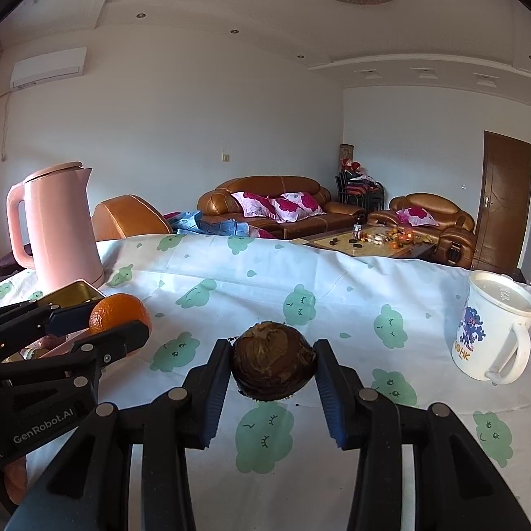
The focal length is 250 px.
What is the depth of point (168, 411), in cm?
6.5
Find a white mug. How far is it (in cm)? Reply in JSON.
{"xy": [484, 325], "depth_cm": 17.5}
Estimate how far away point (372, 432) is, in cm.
5.6
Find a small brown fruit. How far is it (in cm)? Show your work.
Pixel: (273, 360)
Edge pixels: (238, 385), (304, 337)
Size in pixels = √((304 − 238)² + (385 − 337)²) = 82 px
Real size ≈ 3.7 cm
Depth = focal length × real size / size in pixels = 250 × 3.7 / 82 = 11.3 cm
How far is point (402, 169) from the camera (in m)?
3.422
